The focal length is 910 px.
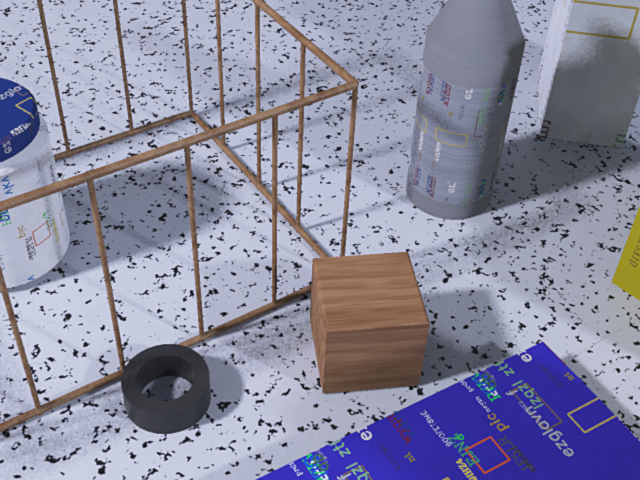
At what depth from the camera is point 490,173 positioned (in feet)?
2.04

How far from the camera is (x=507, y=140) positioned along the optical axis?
70.9 cm

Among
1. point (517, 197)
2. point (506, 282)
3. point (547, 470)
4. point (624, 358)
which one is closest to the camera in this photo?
point (547, 470)

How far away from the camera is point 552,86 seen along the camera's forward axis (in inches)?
26.75

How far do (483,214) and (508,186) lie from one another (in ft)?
0.13

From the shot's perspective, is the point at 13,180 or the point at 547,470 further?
the point at 13,180

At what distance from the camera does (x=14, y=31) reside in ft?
2.62

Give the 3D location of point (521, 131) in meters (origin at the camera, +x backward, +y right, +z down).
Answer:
(-0.718, 0.160, -0.086)

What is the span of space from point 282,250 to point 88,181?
0.674 ft

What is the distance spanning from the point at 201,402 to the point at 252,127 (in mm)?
275

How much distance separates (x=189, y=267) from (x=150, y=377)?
95mm

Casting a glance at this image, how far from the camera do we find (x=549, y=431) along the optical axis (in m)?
0.49

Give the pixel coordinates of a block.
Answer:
[367, 322]

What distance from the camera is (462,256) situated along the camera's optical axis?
612 mm

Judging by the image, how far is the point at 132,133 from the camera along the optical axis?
69.1 cm

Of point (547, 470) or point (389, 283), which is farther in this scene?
point (389, 283)

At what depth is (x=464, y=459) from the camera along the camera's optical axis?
1.545 feet

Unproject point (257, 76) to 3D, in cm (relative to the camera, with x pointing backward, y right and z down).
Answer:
(-58.7, -4.1, -10.6)
